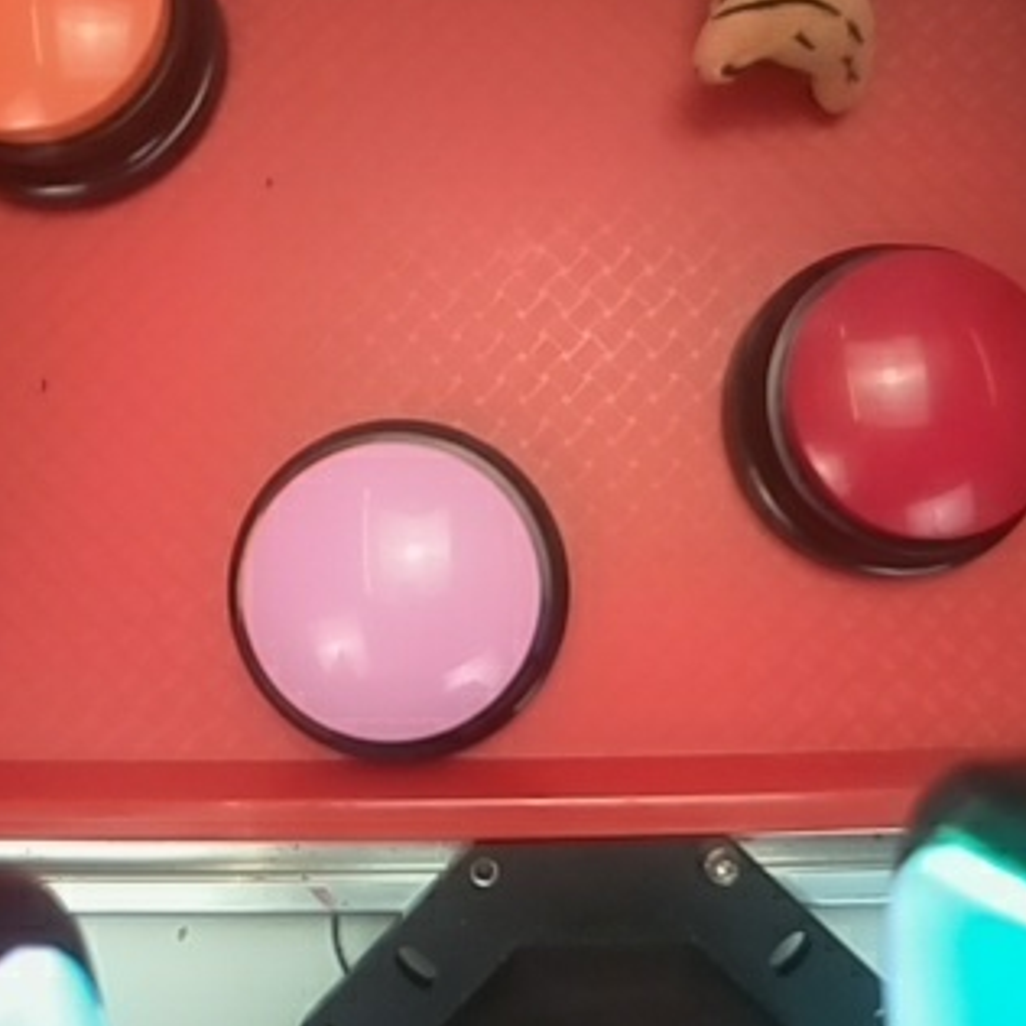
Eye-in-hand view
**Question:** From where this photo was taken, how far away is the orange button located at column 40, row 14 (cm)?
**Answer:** ~26.0 cm

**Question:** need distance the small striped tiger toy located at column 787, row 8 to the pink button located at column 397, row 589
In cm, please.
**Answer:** ~16.9 cm

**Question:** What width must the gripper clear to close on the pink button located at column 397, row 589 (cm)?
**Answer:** ~8.0 cm

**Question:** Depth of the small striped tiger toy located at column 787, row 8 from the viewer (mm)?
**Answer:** ~255 mm

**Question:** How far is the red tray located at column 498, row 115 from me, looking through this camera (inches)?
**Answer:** ~11.6 in

